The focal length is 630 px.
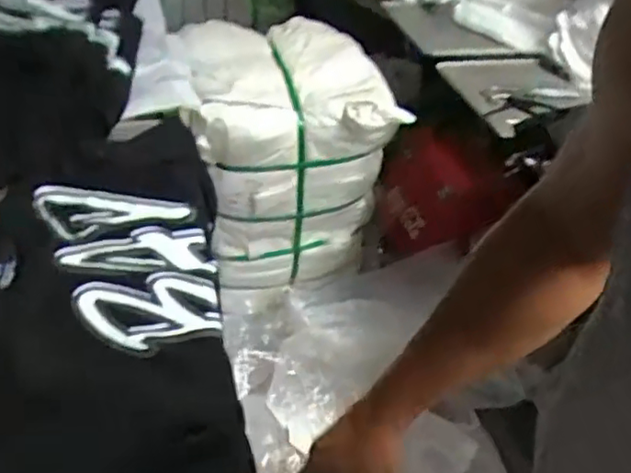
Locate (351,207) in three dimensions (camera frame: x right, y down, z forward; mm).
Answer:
(100, -82, 1766)

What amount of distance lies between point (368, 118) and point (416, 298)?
50.6 centimetres

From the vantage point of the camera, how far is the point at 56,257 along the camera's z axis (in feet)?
2.807

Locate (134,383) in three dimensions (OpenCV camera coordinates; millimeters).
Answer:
(-203, 165, 706)

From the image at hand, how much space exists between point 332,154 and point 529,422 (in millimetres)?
770

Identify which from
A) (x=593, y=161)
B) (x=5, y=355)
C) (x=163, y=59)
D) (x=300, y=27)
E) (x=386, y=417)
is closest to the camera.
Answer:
(x=593, y=161)

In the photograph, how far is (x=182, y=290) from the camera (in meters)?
0.839

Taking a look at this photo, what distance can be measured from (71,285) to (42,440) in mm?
263

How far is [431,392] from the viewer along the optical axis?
0.531m

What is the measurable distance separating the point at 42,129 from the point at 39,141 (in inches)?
1.79

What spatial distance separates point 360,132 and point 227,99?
351 mm

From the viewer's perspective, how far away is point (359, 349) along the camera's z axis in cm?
166.3

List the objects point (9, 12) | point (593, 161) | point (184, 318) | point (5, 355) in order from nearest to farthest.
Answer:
point (593, 161)
point (5, 355)
point (184, 318)
point (9, 12)

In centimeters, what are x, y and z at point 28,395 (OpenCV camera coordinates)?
(-30.6, 16.9, 66.8)

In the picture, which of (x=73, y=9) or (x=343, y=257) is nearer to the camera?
(x=73, y=9)

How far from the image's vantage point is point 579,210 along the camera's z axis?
0.439 meters

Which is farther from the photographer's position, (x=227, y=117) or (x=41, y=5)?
(x=227, y=117)

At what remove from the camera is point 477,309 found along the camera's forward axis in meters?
0.501

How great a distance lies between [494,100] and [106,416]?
1.135 metres

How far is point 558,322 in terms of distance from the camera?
0.499 m

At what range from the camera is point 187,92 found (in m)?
1.360

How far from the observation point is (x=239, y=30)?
165.3 cm

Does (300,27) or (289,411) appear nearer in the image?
(289,411)
